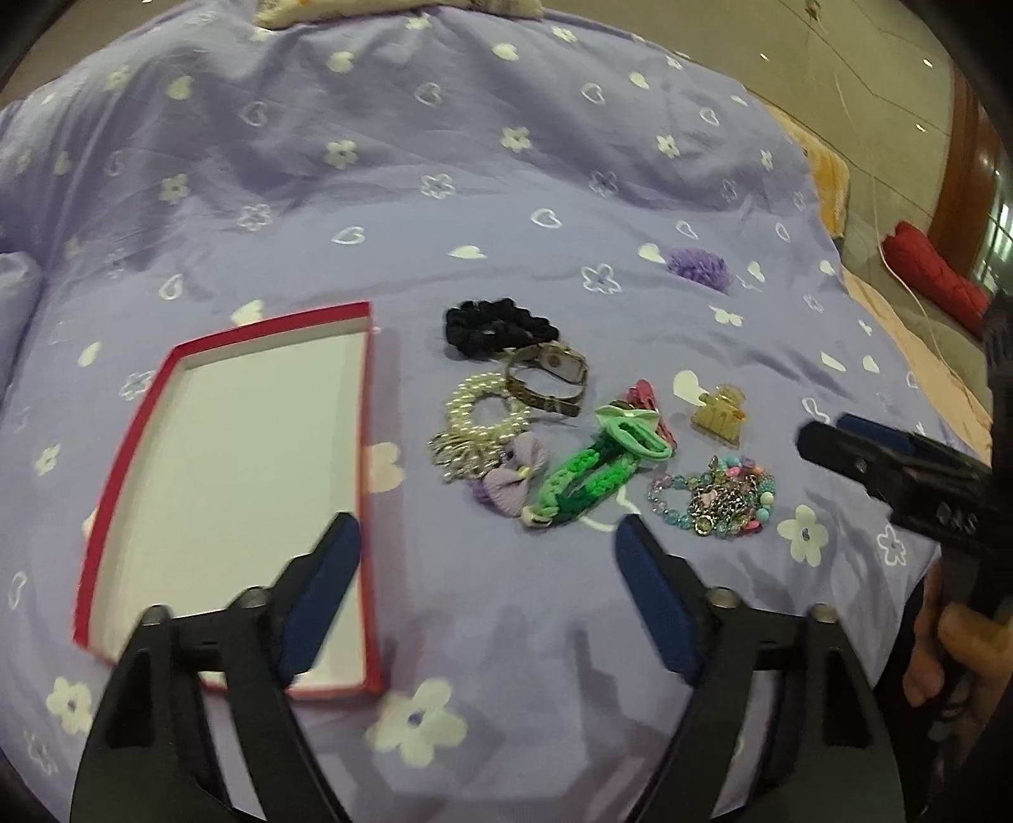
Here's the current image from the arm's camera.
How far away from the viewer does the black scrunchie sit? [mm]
294 mm.

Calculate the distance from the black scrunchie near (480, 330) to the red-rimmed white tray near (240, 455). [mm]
201 mm.

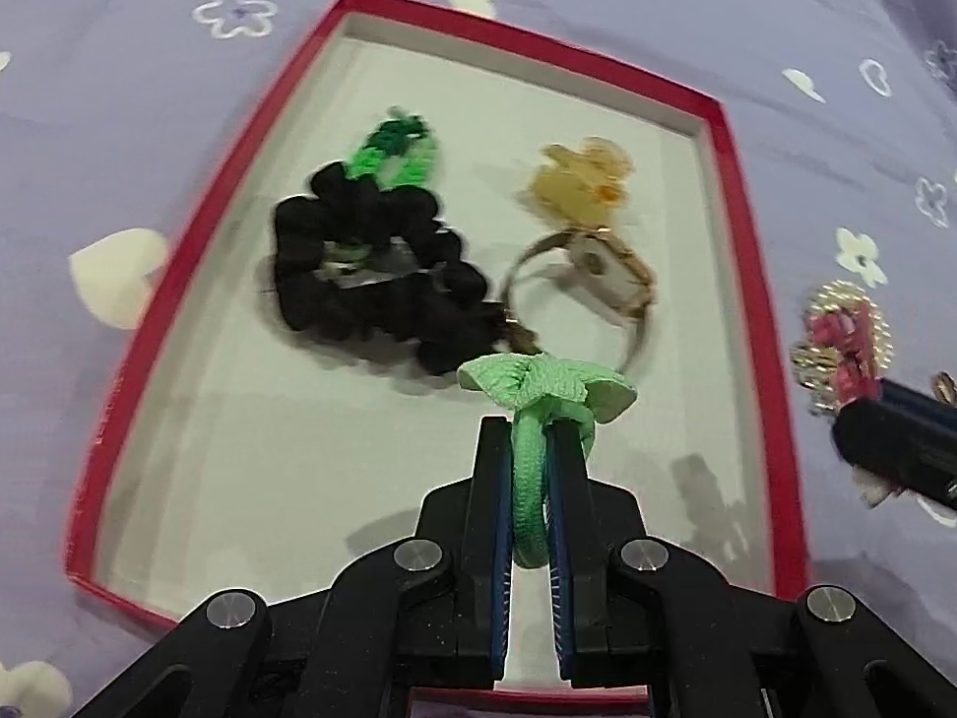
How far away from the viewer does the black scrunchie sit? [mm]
189 mm.

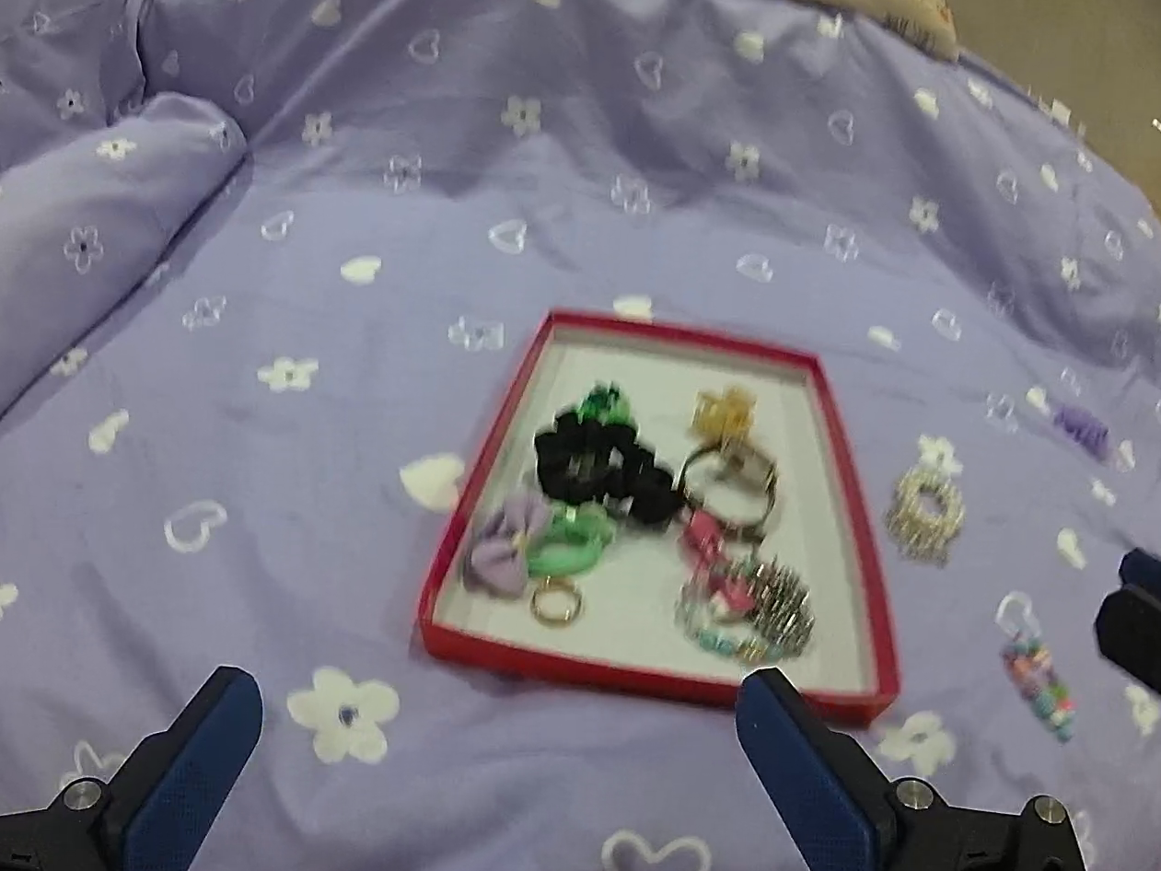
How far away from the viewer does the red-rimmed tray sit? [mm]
248 mm.

